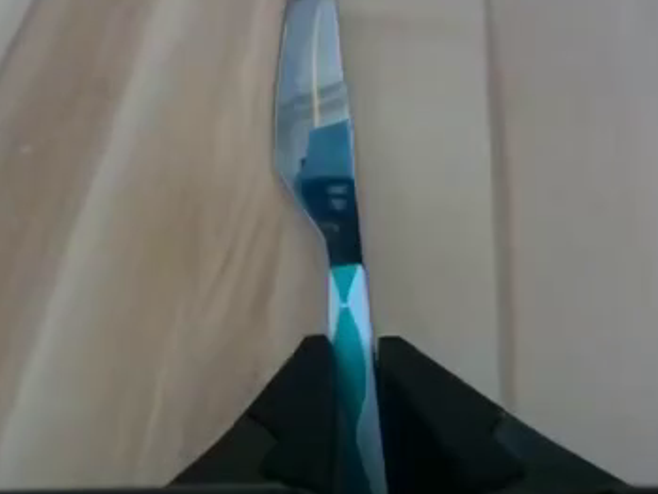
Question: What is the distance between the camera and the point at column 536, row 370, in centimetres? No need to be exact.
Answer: 10 cm.

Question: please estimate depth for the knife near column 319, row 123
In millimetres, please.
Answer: 118 mm.

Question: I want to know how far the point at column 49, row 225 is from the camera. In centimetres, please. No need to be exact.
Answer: 11 cm.

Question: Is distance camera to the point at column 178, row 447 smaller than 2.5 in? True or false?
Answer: False.

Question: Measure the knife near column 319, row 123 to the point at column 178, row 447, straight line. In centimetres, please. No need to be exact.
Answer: 6 cm.

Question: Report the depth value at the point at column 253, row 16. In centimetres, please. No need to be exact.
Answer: 14 cm.

